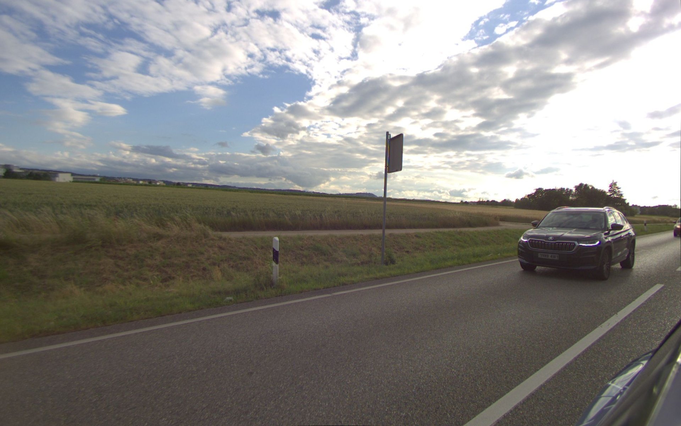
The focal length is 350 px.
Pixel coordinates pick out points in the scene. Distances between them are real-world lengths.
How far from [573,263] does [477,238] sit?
32.9ft

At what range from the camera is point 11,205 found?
38.3ft

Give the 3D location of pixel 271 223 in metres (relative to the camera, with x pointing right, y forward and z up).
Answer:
(-2.88, 15.67, -0.64)

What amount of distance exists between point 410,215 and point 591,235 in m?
15.7

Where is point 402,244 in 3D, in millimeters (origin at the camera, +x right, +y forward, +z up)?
(2656, 14087, -1349)

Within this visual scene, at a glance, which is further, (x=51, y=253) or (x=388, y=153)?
(x=388, y=153)

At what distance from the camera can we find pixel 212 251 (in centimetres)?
959

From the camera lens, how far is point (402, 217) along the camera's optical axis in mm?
21582

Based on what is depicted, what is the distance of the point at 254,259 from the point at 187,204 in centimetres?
825

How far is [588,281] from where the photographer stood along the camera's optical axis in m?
7.69

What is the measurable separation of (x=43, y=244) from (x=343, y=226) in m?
12.4

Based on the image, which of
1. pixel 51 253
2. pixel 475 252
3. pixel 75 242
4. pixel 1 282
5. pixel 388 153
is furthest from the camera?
pixel 475 252

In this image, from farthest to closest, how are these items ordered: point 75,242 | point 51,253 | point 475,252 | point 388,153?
1. point 475,252
2. point 388,153
3. point 75,242
4. point 51,253

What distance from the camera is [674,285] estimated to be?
7.36 m

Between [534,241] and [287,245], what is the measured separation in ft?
22.5

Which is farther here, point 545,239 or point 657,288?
point 545,239

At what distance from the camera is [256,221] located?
15196 millimetres

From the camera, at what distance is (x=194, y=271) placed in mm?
8493

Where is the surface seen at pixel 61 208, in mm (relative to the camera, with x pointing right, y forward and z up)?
(-9666, 12379, 14)

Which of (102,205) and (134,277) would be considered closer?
(134,277)

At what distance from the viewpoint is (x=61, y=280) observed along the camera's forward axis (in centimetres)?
701

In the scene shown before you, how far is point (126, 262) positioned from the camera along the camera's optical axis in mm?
8101

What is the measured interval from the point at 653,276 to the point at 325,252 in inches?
333
